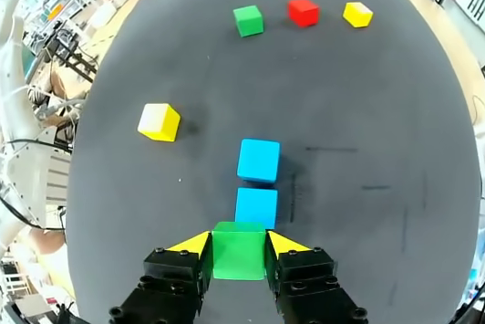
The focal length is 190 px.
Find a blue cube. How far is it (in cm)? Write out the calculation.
Location: (259, 154)
Endpoints: (256, 181), (261, 140)
Span in pixels = √((261 - 256)² + (181 - 140)²) = 41 px
True span ≈ 3.2 cm
Depth = focal length · true span / span in pixels = 190 · 3.2 / 41 = 14.8 cm
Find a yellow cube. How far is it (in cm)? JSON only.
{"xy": [159, 120], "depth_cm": 16.8}
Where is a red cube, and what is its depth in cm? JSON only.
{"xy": [304, 11], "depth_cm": 17.7}
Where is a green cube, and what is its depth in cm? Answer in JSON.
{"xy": [249, 15], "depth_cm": 18.3}
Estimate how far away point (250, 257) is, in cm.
9.6
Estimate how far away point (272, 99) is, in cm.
18.8
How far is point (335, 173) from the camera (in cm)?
16.6
